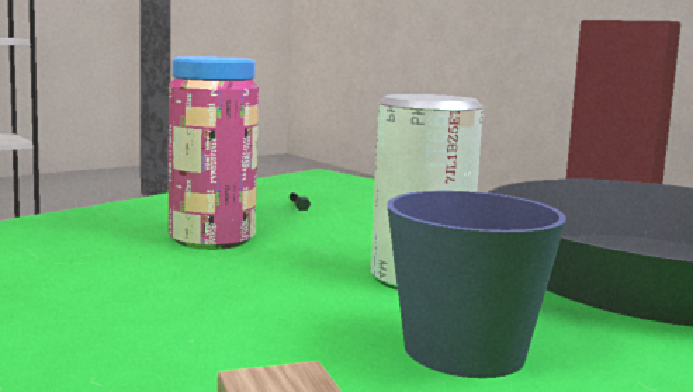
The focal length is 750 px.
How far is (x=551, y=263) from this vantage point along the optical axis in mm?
371

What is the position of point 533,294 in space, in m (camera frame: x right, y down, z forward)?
(0.088, 0.046, 0.366)

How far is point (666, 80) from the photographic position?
161.1cm

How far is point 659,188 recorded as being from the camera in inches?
25.41

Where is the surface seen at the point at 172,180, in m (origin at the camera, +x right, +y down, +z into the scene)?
(-0.129, -0.011, 0.551)

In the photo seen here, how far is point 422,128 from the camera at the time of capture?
0.46 m

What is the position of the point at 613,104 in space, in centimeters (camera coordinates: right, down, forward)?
(57.2, -19.8, 166.3)

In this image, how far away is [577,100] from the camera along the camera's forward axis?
1712 millimetres

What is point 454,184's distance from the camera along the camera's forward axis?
47.0 centimetres

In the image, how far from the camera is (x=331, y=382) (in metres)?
0.29

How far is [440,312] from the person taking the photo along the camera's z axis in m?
0.36

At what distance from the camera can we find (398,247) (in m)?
0.38
